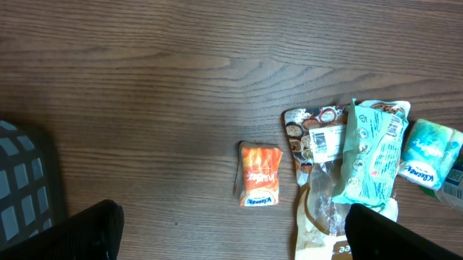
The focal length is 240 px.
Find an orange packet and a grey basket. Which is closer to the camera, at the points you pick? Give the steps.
Orange packet: at (261, 174), depth ≈ 27.4 cm
Grey basket: at (21, 180), depth ≈ 21.2 cm
Compare the depths: 21.2 < 27.4
Closer: grey basket
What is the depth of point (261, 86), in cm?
29.2
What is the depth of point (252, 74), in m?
0.289
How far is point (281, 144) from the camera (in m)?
0.304
